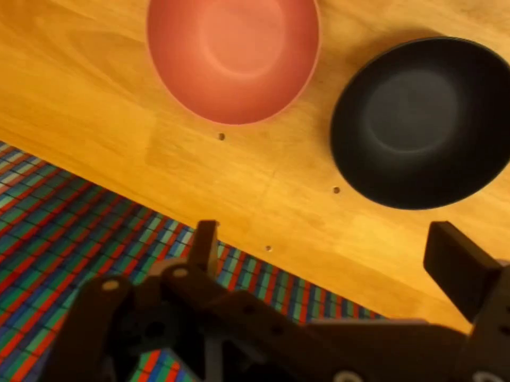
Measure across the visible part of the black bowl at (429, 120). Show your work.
True span ≈ 17.2 cm
Edge pixels: (416, 40), (439, 206)
Span in pixels = √((439 - 416)² + (206 - 40)²) = 168 px
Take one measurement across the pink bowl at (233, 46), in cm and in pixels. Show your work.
True span ≈ 16.5 cm
Edge pixels: (153, 62), (316, 62)
Span in pixels = 316 - 153 = 163 px
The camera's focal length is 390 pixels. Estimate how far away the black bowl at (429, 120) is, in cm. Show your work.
Depth = focal length × true span / span in pixels = 390 × 17.2 / 168 = 39.9 cm
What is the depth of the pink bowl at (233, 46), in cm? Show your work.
Depth = focal length × true span / span in pixels = 390 × 16.5 / 163 = 39.5 cm
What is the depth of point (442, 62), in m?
0.387
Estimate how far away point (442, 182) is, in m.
0.426
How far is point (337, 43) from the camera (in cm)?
41.2
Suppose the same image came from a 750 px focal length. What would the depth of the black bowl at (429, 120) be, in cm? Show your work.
Depth = focal length × true span / span in pixels = 750 × 17.2 / 168 = 76.8 cm
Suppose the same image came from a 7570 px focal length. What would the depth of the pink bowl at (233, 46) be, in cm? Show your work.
Depth = focal length × true span / span in pixels = 7570 × 16.5 / 163 = 766.3 cm
